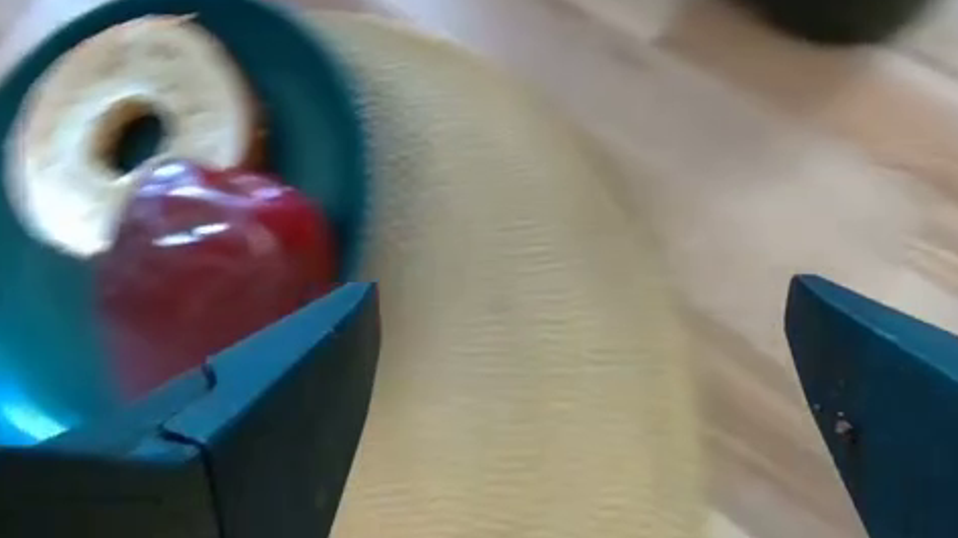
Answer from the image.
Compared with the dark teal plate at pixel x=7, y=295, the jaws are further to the right in the image.
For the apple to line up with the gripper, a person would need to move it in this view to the right.
